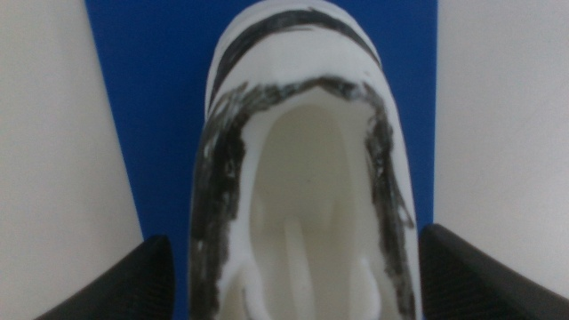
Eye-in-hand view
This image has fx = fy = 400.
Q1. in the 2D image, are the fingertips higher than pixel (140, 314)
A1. Yes.

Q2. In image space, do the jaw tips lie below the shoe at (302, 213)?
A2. Yes.

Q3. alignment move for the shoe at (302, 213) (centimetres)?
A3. That's 0.0 cm to the right and 2.9 cm up.

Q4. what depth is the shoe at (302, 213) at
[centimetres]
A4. 8.9 cm from the camera.

